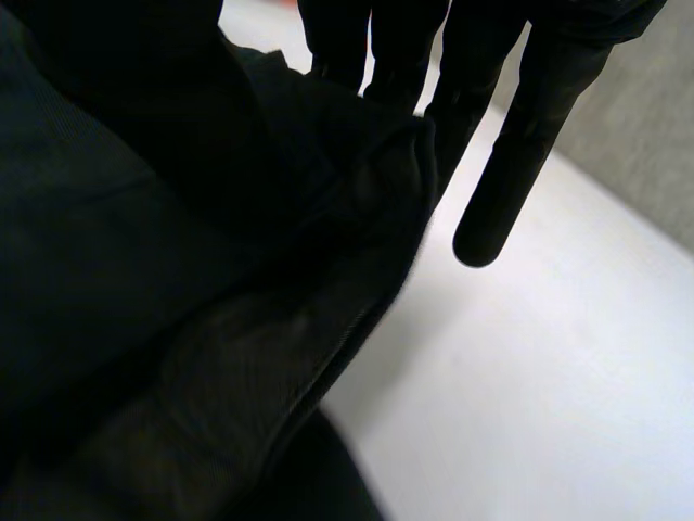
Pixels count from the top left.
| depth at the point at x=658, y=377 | 10.1in |
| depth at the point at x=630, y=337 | 11.0in |
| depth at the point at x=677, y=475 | 7.9in |
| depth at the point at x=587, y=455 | 7.4in |
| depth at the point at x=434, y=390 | 7.1in |
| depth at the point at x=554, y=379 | 8.5in |
